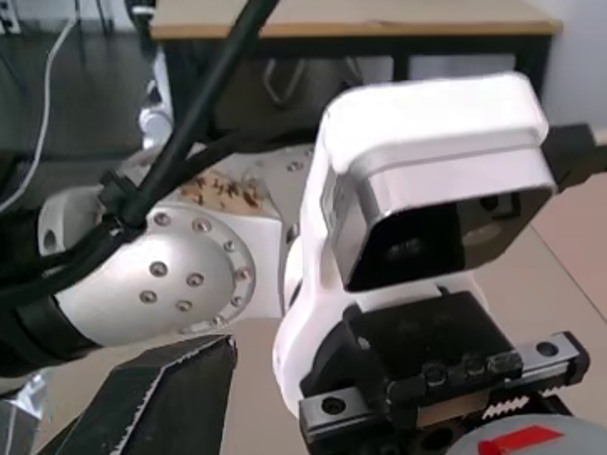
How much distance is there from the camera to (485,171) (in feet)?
0.412

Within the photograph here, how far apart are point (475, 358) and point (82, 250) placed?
0.129 m

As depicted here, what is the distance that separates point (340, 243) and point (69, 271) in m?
0.106

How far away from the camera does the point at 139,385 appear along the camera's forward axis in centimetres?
7.6

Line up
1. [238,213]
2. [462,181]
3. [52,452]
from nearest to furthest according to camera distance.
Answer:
[52,452] < [462,181] < [238,213]

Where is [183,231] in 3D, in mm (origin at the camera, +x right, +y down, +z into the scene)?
(-41, 2, 238)

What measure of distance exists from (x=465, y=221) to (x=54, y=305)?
175 millimetres

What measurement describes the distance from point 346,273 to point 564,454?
0.194 feet

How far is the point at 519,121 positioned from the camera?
0.417 ft

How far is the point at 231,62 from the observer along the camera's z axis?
14.0cm

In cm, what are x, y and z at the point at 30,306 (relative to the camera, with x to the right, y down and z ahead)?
(-9.9, 3.0, 25.3)

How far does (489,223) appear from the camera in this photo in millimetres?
135

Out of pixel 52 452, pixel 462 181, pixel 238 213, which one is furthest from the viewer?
pixel 238 213

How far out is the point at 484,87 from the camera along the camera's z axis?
0.432 feet

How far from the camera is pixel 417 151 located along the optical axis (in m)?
0.125

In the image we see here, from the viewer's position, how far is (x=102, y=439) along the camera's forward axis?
6.7 centimetres

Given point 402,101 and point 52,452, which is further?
point 402,101

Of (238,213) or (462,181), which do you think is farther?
(238,213)

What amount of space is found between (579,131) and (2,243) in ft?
0.670

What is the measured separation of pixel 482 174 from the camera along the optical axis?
4.93 inches

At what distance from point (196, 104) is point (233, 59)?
0.048ft

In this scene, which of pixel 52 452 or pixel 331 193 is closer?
pixel 52 452

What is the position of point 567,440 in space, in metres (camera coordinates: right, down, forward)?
(0.051, 0.041, 0.119)
